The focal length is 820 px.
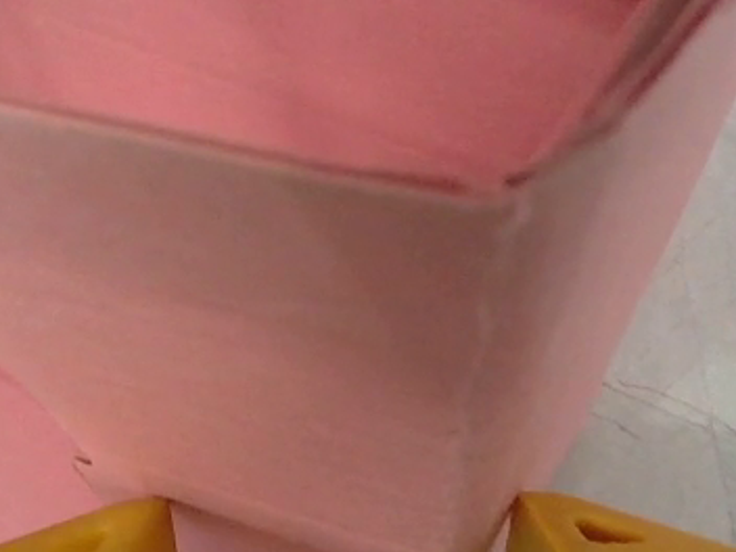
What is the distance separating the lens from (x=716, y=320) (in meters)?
0.146

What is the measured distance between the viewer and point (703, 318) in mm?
146

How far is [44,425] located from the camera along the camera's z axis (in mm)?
140

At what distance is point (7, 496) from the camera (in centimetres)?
13.5

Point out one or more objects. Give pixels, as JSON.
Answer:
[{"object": "box", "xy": [210, 312]}]

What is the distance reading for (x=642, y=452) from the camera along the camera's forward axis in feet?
0.445

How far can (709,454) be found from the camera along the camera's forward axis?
0.443ft
